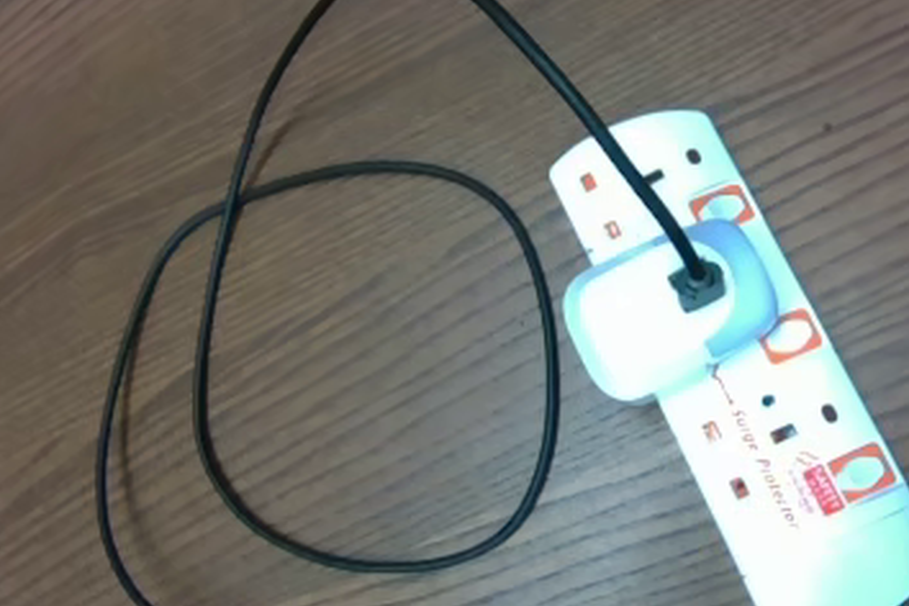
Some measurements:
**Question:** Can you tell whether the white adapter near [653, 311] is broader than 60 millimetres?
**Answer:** No

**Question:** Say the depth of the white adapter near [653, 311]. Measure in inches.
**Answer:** 11.1

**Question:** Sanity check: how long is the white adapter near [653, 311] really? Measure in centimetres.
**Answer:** 6.7

